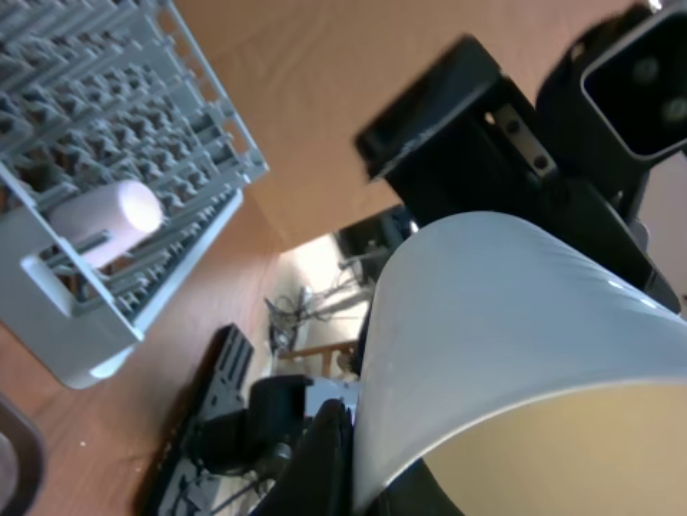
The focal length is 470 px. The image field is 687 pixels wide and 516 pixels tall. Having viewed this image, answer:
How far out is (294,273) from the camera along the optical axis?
3267 mm

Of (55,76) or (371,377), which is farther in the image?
(55,76)

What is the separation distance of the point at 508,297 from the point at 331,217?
915mm

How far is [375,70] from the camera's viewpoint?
0.82 metres

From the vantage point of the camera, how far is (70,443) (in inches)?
16.66

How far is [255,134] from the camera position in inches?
35.68

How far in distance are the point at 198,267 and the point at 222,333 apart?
10.6 centimetres

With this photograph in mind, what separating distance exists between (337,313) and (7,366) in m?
2.92

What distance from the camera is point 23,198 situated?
356mm

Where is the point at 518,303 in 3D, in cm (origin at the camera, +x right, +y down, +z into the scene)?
(2.8, 0.7, 7.5)

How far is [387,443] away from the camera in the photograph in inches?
2.51

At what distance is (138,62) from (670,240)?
426.1 centimetres

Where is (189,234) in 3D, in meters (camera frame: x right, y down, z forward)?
(-0.220, -0.034, 0.670)

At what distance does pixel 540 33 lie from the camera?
0.76 meters

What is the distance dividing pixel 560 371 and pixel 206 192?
721mm

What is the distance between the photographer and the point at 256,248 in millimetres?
905

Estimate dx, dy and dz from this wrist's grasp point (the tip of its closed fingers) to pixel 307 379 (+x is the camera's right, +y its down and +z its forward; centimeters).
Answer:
(-4.0, 9.7, 40.8)

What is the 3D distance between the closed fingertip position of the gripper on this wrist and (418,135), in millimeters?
97

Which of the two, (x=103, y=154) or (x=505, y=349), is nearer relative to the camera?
(x=505, y=349)

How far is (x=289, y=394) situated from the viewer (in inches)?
19.22

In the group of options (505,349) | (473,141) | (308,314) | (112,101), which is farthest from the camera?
(308,314)

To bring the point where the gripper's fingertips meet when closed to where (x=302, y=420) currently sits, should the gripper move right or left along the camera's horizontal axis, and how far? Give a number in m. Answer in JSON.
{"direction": "left", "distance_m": 0.043}

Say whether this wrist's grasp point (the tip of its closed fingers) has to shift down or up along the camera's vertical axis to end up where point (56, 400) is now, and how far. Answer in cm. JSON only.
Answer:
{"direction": "down", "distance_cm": 9.7}

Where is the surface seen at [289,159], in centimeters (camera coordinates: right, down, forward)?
(-10.6, -19.4, 92.5)

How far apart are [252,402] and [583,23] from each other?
0.77m

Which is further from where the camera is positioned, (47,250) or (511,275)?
(47,250)

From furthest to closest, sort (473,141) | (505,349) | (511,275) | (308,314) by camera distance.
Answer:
1. (308,314)
2. (473,141)
3. (511,275)
4. (505,349)
